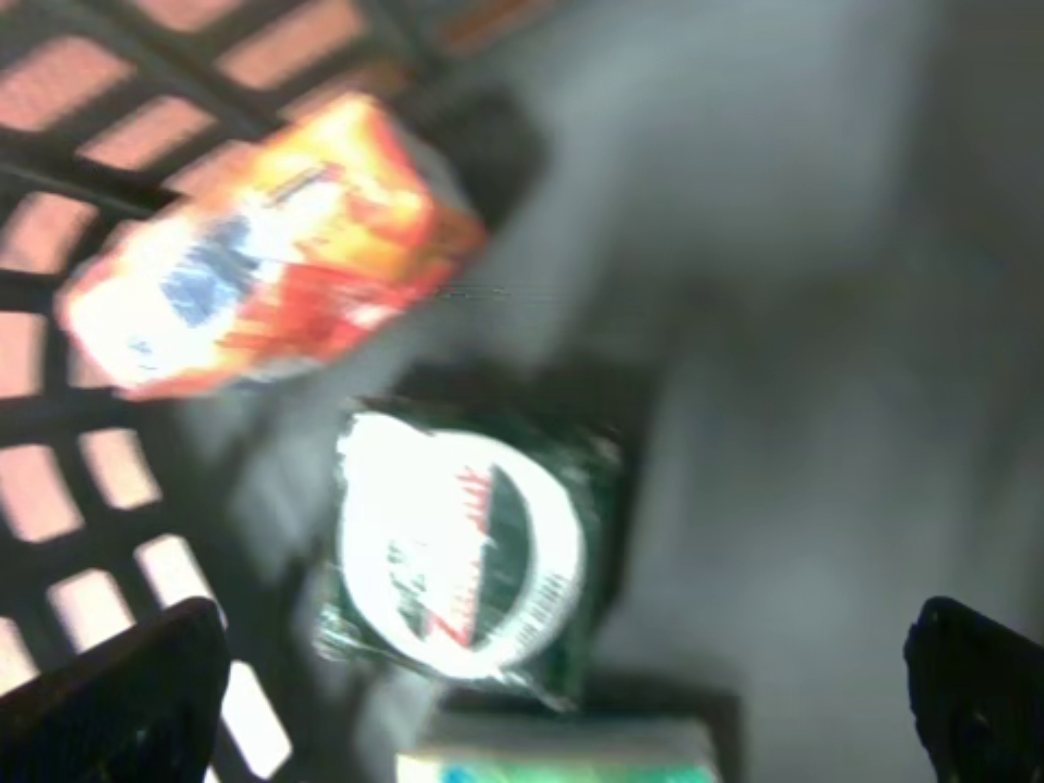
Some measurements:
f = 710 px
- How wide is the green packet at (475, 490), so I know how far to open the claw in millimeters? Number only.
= 62
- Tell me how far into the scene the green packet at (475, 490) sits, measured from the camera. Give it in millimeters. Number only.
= 161
